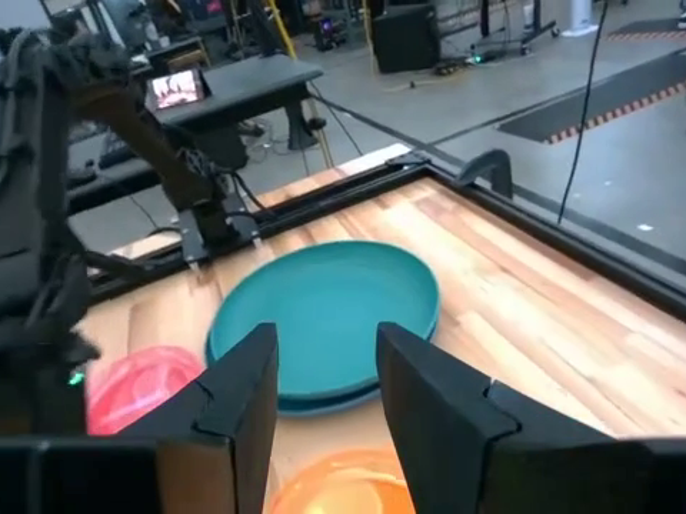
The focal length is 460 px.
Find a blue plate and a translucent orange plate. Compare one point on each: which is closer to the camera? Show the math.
Blue plate: pixel (342, 286), depth ≈ 56.6 cm
Translucent orange plate: pixel (352, 484), depth ≈ 36.1 cm
Depths: 36.1 < 56.6
Closer: translucent orange plate
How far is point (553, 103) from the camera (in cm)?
285.9
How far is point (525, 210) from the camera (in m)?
0.587
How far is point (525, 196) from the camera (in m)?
2.100
